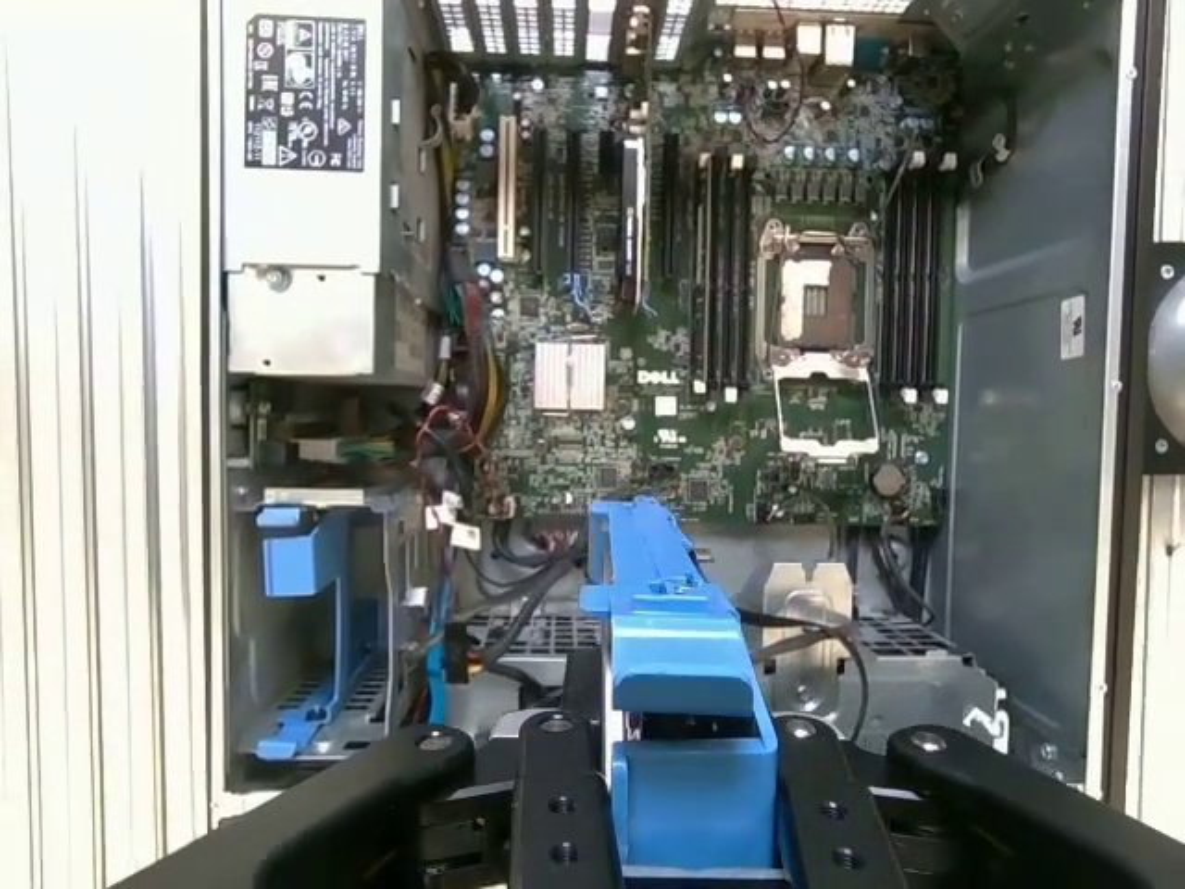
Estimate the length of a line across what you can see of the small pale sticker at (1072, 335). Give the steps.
Real span ≈ 3.1 cm
Edge pixels: (1072, 297), (1072, 358)
Apparent span = 358 − 297 = 61 px
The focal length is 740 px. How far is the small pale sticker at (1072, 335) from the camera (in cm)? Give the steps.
Depth = focal length × real span / apparent span = 740 × 3.1 / 61 = 37.6 cm
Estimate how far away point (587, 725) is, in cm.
11.1
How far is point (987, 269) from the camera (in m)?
0.457
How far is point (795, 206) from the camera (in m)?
0.474
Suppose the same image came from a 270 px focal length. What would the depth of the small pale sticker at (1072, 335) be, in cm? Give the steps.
Depth = focal length × real span / apparent span = 270 × 3.1 / 61 = 13.7 cm
